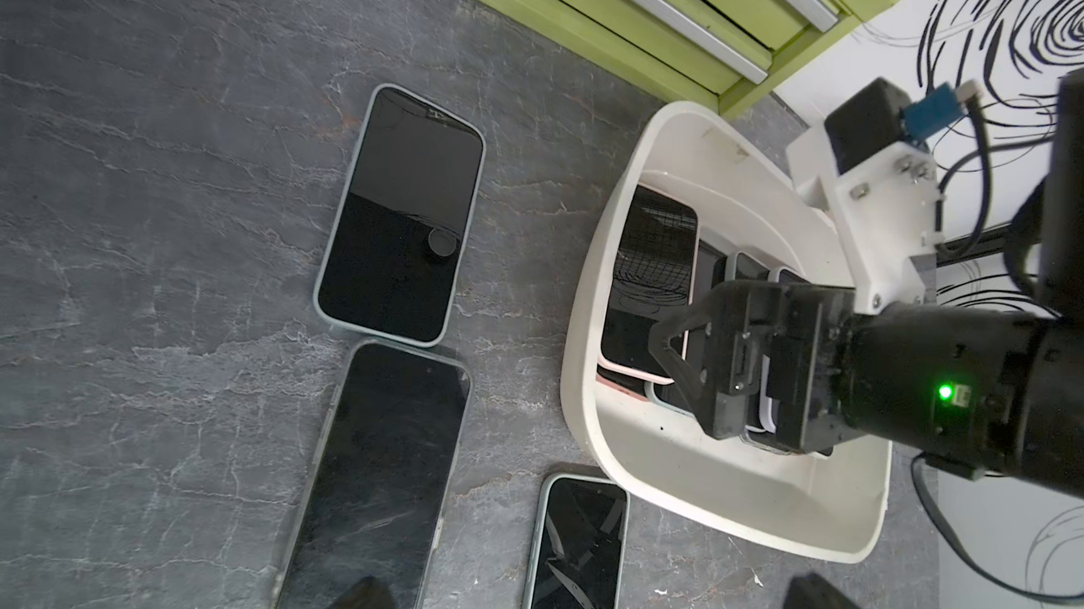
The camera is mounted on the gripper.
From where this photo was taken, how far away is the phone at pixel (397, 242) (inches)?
~10.4 in
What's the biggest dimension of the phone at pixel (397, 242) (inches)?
~6.0 in
